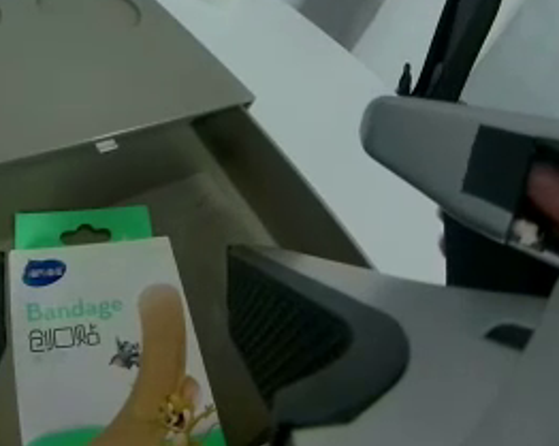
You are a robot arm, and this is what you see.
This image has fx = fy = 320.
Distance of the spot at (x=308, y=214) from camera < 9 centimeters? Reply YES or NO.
NO
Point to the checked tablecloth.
I don't see the checked tablecloth anywhere in the frame.
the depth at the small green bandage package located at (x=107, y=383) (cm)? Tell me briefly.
The depth of the small green bandage package located at (x=107, y=383) is 10.3 centimeters.
